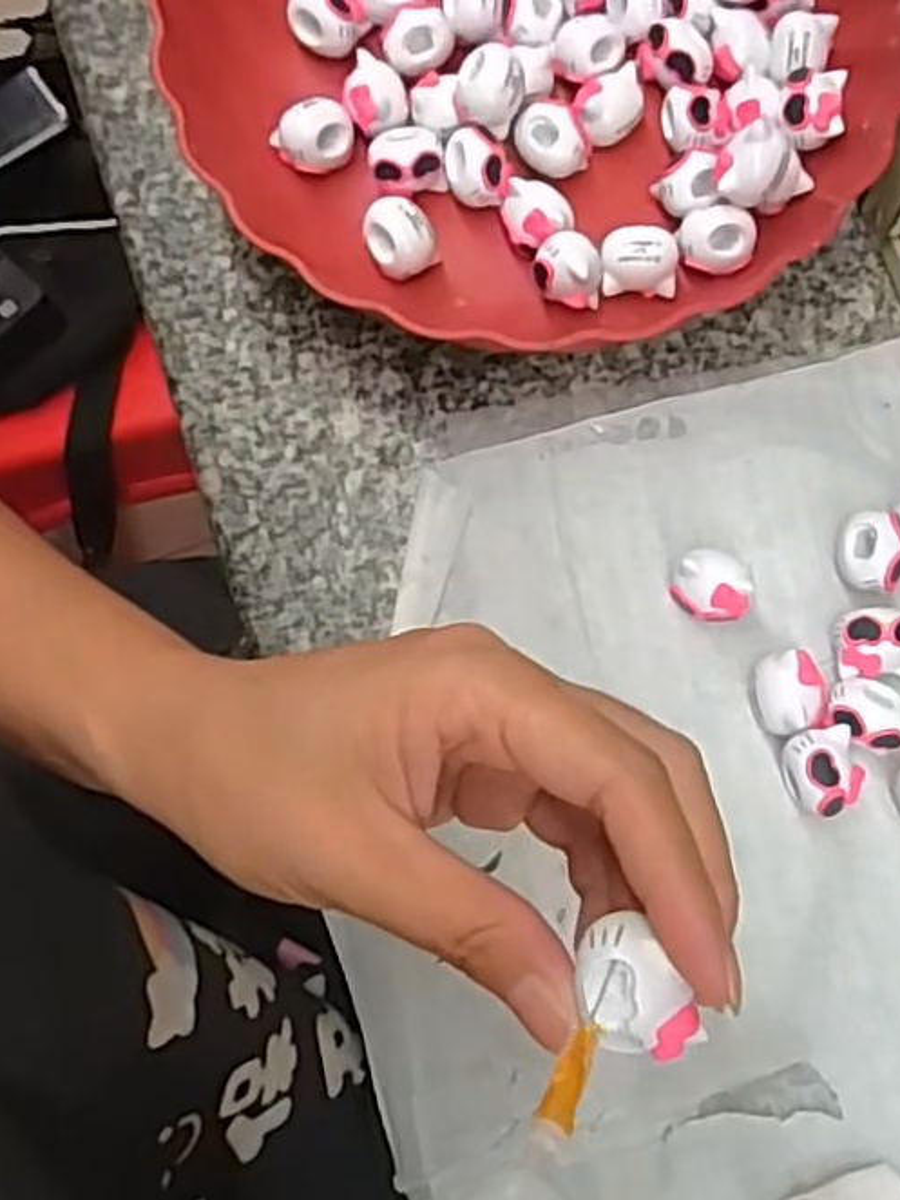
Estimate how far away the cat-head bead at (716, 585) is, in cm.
33.3
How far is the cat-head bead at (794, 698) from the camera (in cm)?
32.5
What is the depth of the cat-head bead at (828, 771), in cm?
31.8
